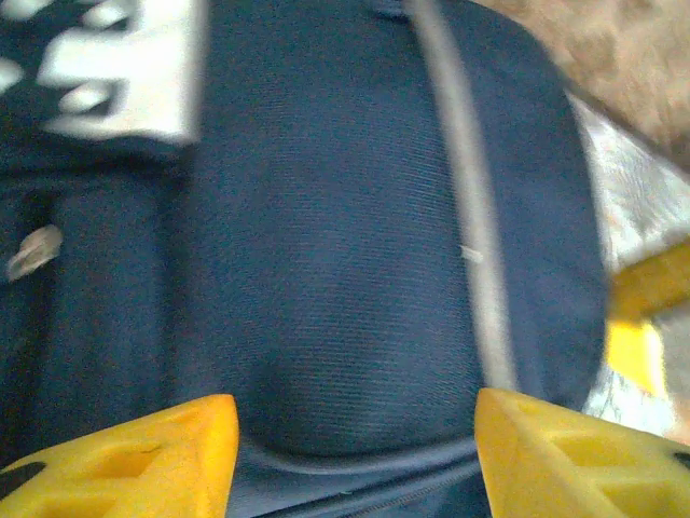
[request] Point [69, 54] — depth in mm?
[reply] 186 millimetres
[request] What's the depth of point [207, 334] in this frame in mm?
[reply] 132 millimetres
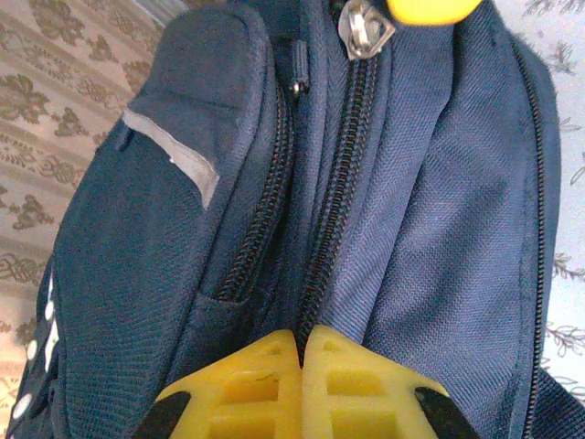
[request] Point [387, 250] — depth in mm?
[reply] 106 millimetres
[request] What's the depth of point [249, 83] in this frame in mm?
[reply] 90 millimetres
